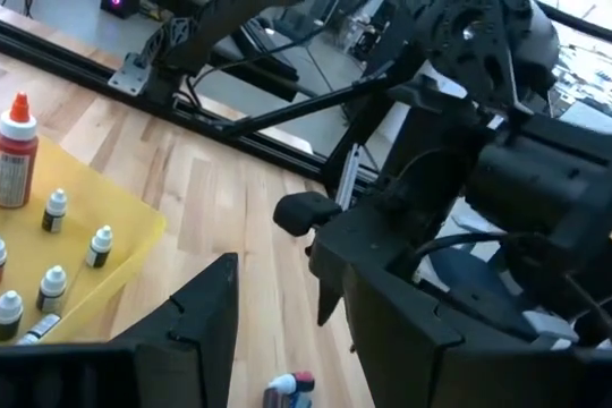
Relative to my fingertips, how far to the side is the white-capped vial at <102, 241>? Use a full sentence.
The lateral move that lines the hand up with the white-capped vial at <102, 241> is 161 millimeters left.
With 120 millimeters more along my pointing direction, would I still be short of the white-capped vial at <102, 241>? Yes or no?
yes
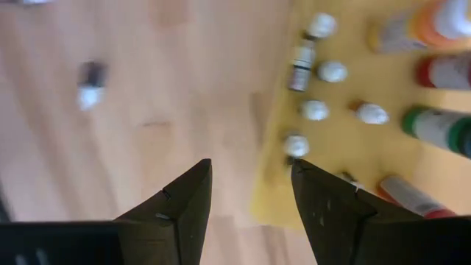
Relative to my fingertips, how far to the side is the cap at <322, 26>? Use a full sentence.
The lateral move that lines the hand up with the cap at <322, 26> is 62 millimeters right.
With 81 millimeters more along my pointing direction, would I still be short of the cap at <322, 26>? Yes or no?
yes
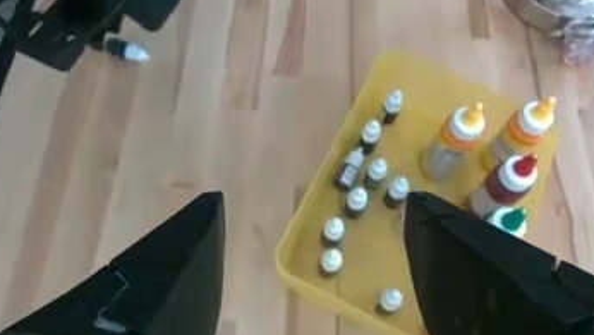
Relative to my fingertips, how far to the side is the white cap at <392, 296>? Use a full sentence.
The lateral move that lines the hand up with the white cap at <392, 296> is 90 millimeters right.
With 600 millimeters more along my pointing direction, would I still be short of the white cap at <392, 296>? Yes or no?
no
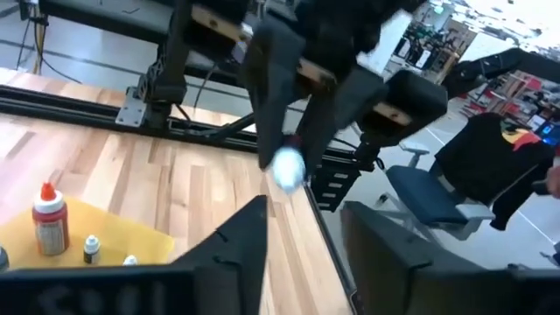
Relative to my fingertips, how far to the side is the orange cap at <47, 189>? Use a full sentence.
The lateral move that lines the hand up with the orange cap at <47, 189> is 293 millimeters left.
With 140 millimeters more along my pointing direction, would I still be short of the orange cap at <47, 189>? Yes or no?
yes
